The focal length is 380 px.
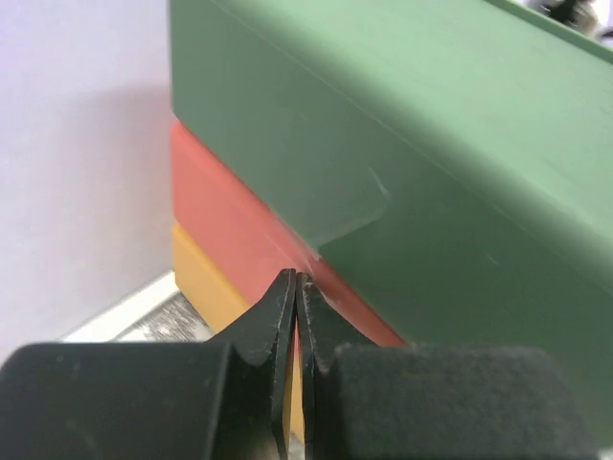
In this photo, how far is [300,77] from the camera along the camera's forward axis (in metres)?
0.11

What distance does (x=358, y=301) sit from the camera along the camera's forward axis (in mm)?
128

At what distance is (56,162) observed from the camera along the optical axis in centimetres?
19.2

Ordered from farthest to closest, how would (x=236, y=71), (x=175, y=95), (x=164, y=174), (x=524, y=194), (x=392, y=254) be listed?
(x=164, y=174), (x=175, y=95), (x=236, y=71), (x=392, y=254), (x=524, y=194)

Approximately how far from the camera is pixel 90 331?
0.27 metres

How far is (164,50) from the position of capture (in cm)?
20.4

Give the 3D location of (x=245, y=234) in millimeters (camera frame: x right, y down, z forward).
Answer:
(-23, 0, 162)

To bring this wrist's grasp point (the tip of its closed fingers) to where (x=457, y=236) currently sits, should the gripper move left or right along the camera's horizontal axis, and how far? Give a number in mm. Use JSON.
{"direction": "right", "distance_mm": 40}

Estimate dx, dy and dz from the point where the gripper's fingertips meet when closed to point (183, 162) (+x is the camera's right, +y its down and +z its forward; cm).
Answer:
(-5.4, -5.2, 2.9)

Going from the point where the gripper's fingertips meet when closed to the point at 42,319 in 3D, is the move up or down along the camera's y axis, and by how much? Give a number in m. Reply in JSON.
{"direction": "down", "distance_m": 0.037}

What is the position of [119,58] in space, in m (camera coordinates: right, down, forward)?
(-0.090, -0.087, 0.186)

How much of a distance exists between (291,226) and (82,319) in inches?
8.19

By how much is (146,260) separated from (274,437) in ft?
0.81

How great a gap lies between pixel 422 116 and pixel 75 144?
181 millimetres

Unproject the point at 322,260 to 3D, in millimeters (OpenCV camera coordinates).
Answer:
(8, 9, 132)

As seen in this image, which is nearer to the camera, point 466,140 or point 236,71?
point 466,140

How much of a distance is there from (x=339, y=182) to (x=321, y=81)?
0.094ft

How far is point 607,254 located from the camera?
0.236 feet

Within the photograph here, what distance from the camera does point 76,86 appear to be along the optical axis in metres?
0.18

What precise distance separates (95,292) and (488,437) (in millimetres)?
283

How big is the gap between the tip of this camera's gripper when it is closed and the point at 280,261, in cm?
0.9

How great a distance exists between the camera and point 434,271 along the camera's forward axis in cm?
10.0

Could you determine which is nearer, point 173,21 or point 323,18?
point 323,18

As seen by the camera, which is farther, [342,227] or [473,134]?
[342,227]

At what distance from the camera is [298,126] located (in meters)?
0.12

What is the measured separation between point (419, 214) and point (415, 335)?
4.0 centimetres

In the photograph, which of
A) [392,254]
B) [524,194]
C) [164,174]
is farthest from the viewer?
[164,174]
